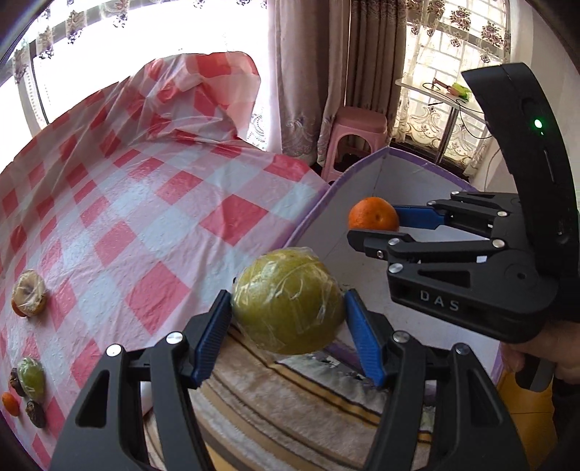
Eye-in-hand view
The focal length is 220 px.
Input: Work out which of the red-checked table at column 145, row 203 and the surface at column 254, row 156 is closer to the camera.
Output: the red-checked table at column 145, row 203
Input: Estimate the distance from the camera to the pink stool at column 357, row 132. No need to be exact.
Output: 98 cm
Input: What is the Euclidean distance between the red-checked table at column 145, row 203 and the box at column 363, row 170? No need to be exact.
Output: 31 cm
